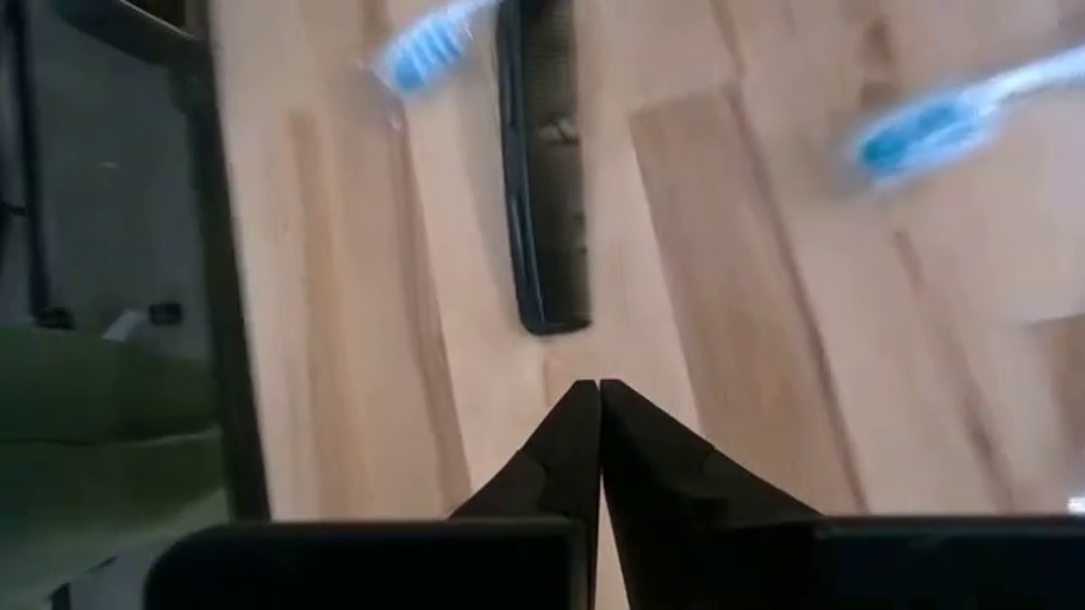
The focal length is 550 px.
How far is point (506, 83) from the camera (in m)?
0.200
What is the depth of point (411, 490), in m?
0.213
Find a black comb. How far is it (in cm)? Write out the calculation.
Pixel: (543, 170)
Opposite edges: (504, 169), (580, 165)
Apparent size = sqrt((580 - 504)^2 + (169 - 165)^2) = 76 px
True size ≈ 2.8 cm
Depth = focal length * true size / apparent size = 550 * 2.8 / 76 = 20.3 cm
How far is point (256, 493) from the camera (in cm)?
23.2
